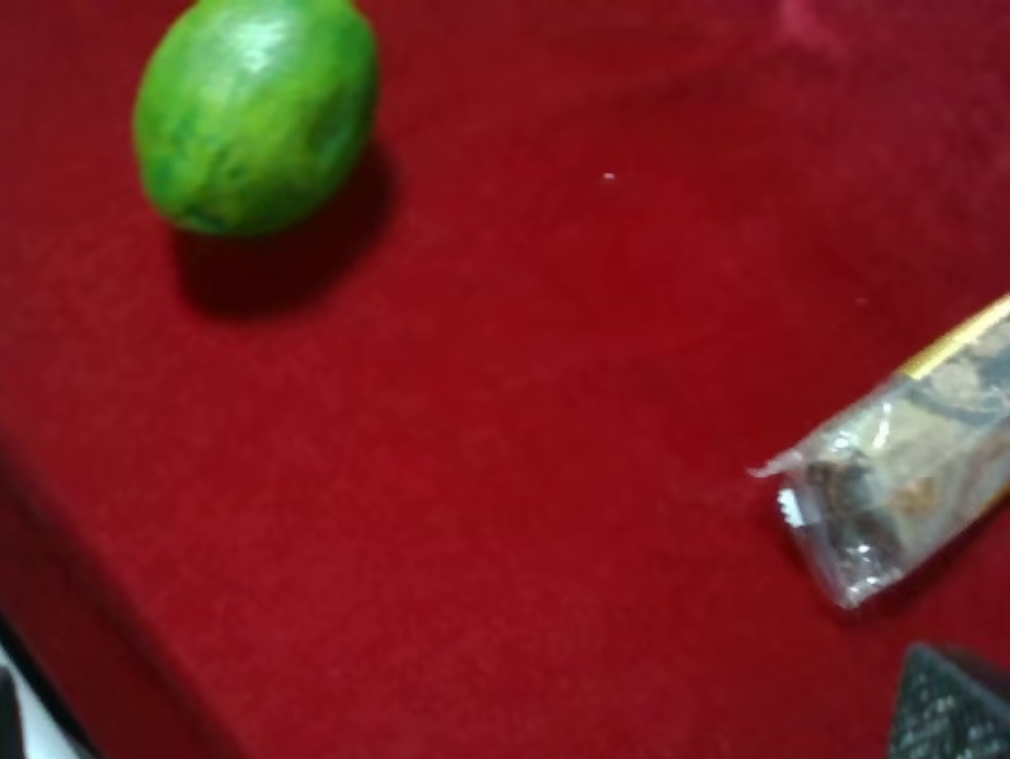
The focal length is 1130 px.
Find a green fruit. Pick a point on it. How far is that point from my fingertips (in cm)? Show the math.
Where the fingertips would meet: pixel (441, 732), depth ≈ 12.0 cm
Green fruit: pixel (258, 88), depth ≈ 31.8 cm
Ahead = object depth - fingertip depth = 31.8 - 12.0 = 19.8 cm
Right of the fingertips ≈ -4.7 cm
Down from the fingertips ≈ -13.0 cm
Total distance = √(ahead² + right² + down²) = √(19.8² + (-4.7)² + (-13.0)²) = 24.1 cm
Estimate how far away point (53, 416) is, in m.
0.354
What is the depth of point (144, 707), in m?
0.345
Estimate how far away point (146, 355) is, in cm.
36.0
